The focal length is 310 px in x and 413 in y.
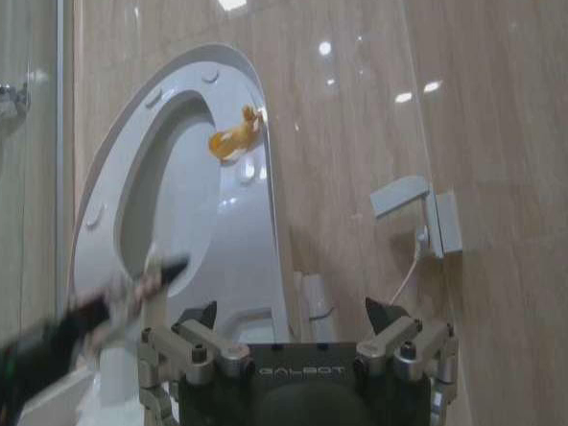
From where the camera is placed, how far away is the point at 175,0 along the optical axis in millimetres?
1002

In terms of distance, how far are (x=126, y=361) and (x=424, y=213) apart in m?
0.581

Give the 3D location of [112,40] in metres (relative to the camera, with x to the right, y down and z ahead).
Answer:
(-0.581, -0.438, 1.044)

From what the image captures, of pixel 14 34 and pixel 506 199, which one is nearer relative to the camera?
pixel 506 199

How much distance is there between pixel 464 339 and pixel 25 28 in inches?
60.73

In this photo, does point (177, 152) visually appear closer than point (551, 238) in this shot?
No

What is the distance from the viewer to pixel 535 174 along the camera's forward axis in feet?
0.979

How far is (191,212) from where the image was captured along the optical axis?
0.561 m

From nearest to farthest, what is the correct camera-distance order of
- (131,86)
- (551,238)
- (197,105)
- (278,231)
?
1. (551,238)
2. (278,231)
3. (197,105)
4. (131,86)

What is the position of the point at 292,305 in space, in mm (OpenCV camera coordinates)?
(11, 99, 445)

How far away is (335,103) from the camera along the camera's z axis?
76.4cm

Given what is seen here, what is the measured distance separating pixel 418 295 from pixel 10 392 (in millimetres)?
648

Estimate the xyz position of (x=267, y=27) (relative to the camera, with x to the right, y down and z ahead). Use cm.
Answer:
(-4.9, -39.6, 88.6)

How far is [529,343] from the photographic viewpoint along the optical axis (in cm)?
35.5

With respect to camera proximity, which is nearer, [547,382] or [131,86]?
[547,382]

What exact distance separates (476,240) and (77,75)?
1.228 metres

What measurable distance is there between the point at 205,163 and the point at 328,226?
1.061 feet

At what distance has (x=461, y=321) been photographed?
0.593m

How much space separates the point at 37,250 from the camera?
896mm

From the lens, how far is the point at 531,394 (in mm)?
364

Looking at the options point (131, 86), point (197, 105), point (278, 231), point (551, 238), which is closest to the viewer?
point (551, 238)

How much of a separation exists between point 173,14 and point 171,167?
583mm

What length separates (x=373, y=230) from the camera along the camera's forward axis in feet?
2.320
